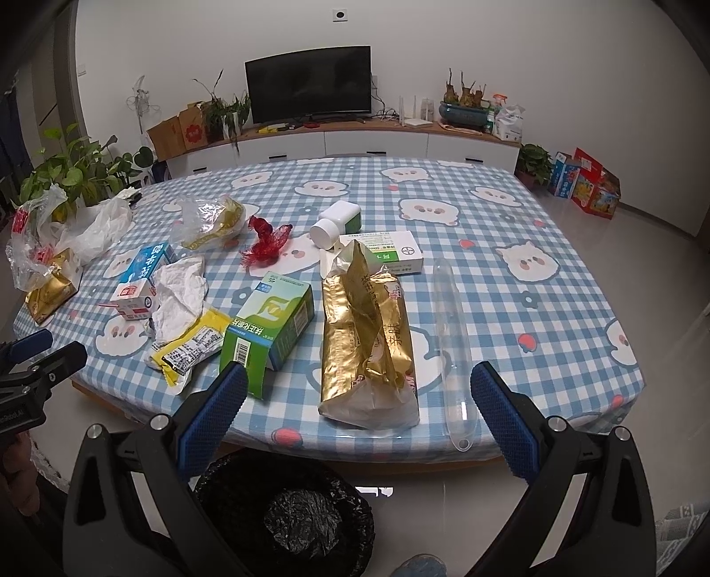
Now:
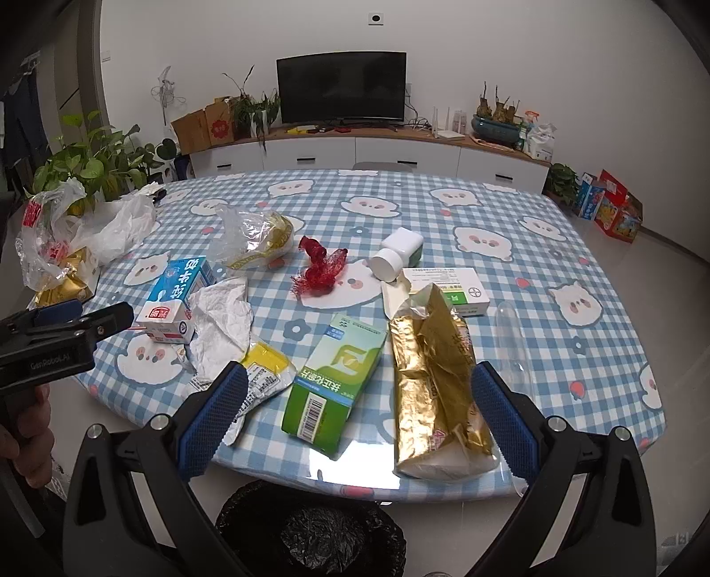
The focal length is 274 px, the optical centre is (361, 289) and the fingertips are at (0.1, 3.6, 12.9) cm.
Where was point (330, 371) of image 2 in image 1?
[256, 319]
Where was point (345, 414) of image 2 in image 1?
[266, 355]
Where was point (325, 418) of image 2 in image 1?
[250, 360]
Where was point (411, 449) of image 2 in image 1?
[333, 393]
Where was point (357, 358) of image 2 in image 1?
[280, 307]
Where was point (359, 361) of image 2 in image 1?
[281, 308]
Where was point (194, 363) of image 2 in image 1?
[155, 329]
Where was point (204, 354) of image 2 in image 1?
[164, 322]
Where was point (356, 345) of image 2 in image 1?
[281, 296]
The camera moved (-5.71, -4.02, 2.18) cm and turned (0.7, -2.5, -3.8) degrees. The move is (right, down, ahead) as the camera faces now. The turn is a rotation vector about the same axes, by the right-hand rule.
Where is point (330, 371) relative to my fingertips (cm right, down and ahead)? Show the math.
In image 1: (256, 319)
Lens distortion: too large to triangulate
Depth by eye ≈ 20.0 cm
Right of the camera ≈ -2.4 cm
Down from the camera ≈ 6.2 cm
Offset = (right, down, depth) - fingertips = (-2.4, 6.2, 20.0) - (0.1, 3.6, 12.9) = (-2.5, 2.6, 7.1) cm
Between the fingers? no
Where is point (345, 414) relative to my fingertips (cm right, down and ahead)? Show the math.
In image 1: (266, 355)
Lens distortion: too large to triangulate
Depth by eye ≈ 18.0 cm
Right of the camera ≈ -1.2 cm
Down from the camera ≈ 8.9 cm
Offset = (right, down, depth) - fingertips = (-1.2, 8.9, 18.0) - (0.1, 3.6, 12.9) = (-1.3, 5.3, 5.1) cm
Between the fingers? no
